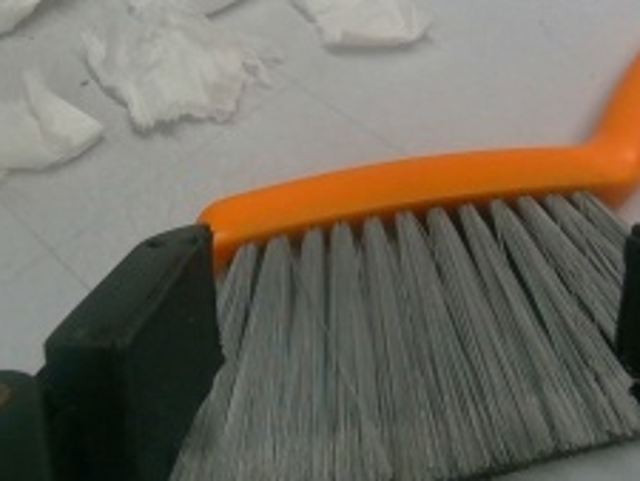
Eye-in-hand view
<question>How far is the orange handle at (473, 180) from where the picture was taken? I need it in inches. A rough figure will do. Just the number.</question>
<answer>6</answer>
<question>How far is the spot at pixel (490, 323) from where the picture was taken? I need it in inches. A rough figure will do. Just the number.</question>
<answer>5</answer>
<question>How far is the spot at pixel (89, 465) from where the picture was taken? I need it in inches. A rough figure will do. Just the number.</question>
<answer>3</answer>
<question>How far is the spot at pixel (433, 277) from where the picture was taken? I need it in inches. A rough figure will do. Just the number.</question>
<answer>5</answer>
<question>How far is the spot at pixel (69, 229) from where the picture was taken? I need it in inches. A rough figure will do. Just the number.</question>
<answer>7</answer>
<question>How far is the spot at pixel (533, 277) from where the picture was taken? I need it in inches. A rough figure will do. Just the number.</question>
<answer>5</answer>
